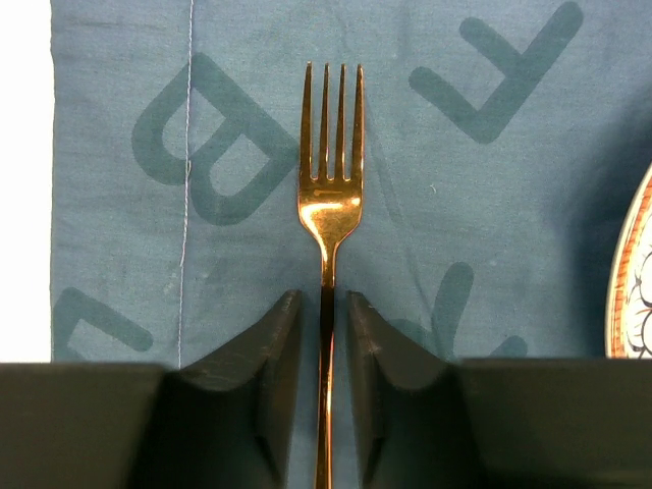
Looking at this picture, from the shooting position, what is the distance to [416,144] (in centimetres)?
14.2

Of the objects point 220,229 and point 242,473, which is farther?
point 220,229

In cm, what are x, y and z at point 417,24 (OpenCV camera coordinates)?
(3.3, -7.6, 13.9)

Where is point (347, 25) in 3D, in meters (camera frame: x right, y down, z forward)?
(0.009, -0.076, 0.139)

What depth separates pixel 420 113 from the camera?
14.1 centimetres

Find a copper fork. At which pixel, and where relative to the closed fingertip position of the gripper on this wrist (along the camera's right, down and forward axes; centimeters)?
(328, 204), offset (0.2, -3.4, -0.8)

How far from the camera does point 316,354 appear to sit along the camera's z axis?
151mm

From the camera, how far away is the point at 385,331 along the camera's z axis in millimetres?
100

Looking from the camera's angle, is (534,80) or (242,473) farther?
(534,80)

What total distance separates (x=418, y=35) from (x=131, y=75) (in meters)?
0.103

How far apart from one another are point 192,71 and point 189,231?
0.057 m

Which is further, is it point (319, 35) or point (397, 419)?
point (319, 35)

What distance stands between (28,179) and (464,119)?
0.530ft

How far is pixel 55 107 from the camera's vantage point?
0.144 m

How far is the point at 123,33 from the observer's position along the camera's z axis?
0.141 metres

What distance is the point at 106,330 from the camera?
5.98 inches

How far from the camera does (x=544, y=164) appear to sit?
0.142 m

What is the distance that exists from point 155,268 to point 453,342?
0.115 metres
